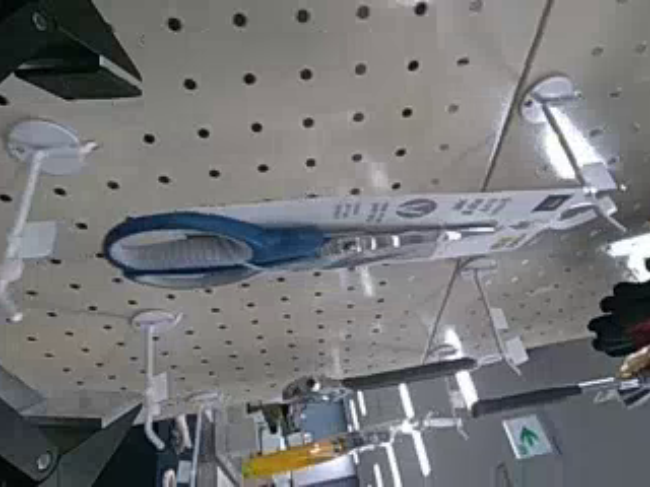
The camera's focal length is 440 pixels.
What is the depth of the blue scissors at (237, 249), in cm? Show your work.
Physical size ≈ 15.0 cm
Opposite edges: (104, 249), (435, 249)
Size in the image = 435 - 104 = 331 px
Distance from the camera = focal length * physical size / size in the image = 440 * 15.0 / 331 = 19.9 cm
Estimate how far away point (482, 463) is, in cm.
302.4
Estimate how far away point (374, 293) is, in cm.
40.1
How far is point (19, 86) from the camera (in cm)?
20.1
